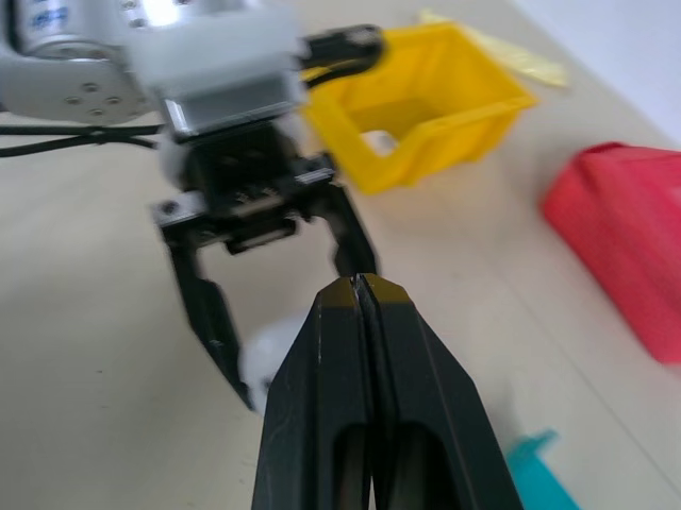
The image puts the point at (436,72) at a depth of 43.6cm.
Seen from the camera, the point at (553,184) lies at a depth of 39.9cm.
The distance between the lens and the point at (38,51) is 15.2cm.
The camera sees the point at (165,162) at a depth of 17.2cm.
